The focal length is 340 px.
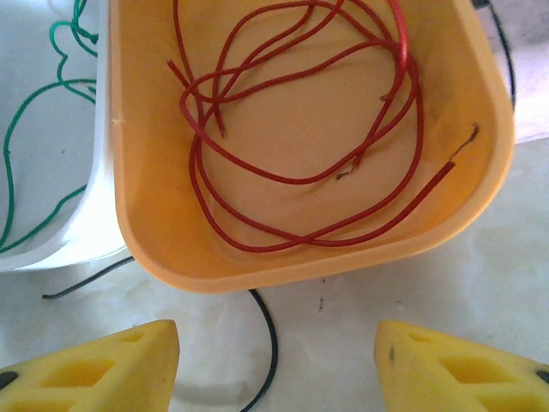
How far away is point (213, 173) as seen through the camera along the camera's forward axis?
21.5 cm

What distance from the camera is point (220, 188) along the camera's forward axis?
21.0 centimetres

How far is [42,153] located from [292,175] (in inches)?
8.21

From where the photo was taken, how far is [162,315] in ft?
0.676

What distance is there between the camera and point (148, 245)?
14.8 centimetres

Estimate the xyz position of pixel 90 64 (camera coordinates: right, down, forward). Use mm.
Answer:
(-151, -119, 274)

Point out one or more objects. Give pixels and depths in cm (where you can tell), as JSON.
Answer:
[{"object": "green cable", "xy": [9, 135]}, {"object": "orange bin", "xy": [146, 249], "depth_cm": 14.5}, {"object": "black cable", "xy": [271, 335]}]

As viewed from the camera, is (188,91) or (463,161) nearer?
(463,161)

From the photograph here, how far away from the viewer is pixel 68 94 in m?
0.274

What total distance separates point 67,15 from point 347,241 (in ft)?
1.011

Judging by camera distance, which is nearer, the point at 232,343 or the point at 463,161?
the point at 463,161

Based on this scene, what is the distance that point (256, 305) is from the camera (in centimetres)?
19.1

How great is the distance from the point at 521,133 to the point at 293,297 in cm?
13.2

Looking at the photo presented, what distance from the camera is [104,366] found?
70mm

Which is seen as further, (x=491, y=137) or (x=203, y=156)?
(x=203, y=156)

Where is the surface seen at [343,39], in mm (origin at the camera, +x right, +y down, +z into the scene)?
(43, -107, 211)

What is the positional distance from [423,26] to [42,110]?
29.0 centimetres

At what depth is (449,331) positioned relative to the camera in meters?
0.161
